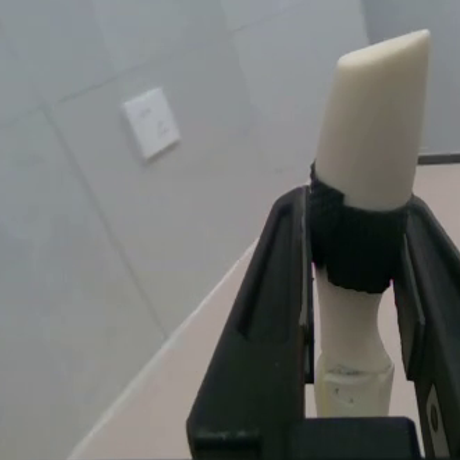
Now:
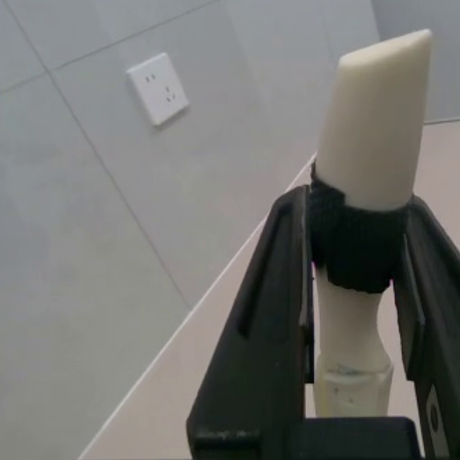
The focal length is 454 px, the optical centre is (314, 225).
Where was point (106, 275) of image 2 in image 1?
[86, 303]
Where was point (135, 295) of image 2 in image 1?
[114, 322]
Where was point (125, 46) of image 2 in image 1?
[123, 80]
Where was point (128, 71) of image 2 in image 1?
[124, 105]
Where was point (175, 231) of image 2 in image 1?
[158, 260]
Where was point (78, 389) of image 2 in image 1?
[49, 416]
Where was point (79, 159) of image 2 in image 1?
[70, 188]
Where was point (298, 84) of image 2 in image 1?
[289, 118]
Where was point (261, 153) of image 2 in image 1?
[249, 185]
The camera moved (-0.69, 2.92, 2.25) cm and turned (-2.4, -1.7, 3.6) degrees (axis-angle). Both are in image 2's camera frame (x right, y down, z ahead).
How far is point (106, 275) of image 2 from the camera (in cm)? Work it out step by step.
Match in image 1: (86, 303)
Lens distortion: small
Corrected for the turn = (86, 303) rotated by (2.4, 1.7, -3.6) degrees = (109, 296)
Shift in y = 296 - 275 = 21 px
Pixels from centre = 296 - 225 = 71 px
Depth = (focal length · move down - pixels from centre · move ahead) / shift = (454 · 2.92 - 71 · 2.25) / 21 = (1325.68 - 159.75) / 21 = 1165.93 / 21 = 55.5 cm
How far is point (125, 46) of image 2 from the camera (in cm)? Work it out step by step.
Match in image 1: (123, 80)
Lens distortion: small
Corrected for the turn = (123, 80) rotated by (2.4, 1.7, -3.6) degrees = (127, 73)
Shift in y = 73 - 46 = 27 px
Pixels from centre = 73 - 225 = -152 px
Depth = (focal length · move down - pixels from centre · move ahead) / shift = (454 · 2.92 - (-152) · 2.25) / 27 = (1325.68 - (-342)) / 27 = 1667.68 / 27 = 61.8 cm
